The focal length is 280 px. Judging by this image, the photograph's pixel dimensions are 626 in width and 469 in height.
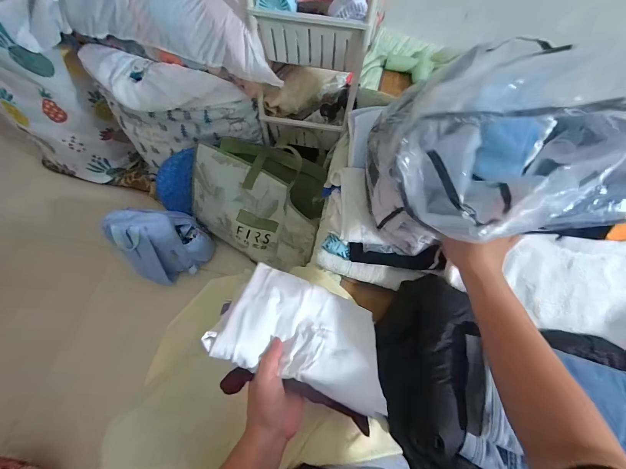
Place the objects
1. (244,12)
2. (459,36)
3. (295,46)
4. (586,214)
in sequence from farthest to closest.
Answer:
(459,36), (295,46), (244,12), (586,214)

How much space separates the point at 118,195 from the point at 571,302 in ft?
6.188

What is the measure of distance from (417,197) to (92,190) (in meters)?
1.816

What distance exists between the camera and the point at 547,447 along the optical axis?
281 mm

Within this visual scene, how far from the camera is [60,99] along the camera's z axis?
884 millimetres

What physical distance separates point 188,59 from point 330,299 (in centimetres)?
67.9

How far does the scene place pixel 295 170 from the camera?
79.0cm

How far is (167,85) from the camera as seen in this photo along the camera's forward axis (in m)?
0.717

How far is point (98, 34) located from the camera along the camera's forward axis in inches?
28.10

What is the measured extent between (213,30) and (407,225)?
0.601 metres

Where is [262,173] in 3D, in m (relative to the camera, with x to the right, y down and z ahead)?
(-0.153, -0.184, 0.843)

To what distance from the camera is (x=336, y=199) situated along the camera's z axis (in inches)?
25.30

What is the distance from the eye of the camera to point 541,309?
1.657 ft

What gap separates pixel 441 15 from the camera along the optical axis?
84.7cm

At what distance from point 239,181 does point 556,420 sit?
0.820 m

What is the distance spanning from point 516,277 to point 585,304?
118mm

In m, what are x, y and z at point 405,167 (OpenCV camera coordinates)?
(0.111, -0.081, 0.335)

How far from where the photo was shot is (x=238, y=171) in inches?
33.06

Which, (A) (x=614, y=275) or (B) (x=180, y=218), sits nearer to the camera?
(A) (x=614, y=275)

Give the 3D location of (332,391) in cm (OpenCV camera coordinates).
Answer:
(2.5, 19.8, 35.1)

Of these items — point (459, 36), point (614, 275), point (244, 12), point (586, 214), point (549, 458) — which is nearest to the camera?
point (549, 458)

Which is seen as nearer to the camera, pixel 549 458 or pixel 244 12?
pixel 549 458

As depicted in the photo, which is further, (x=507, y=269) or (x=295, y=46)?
(x=295, y=46)
